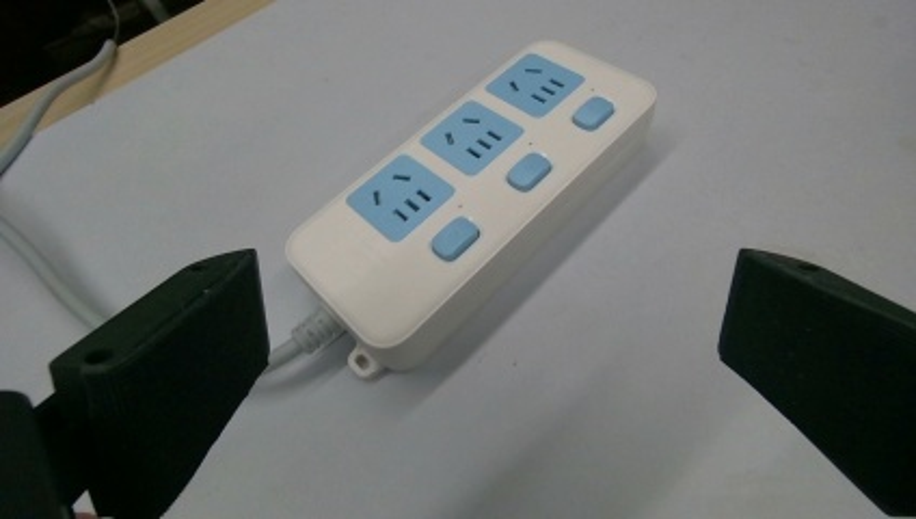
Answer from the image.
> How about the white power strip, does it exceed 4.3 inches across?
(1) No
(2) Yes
1
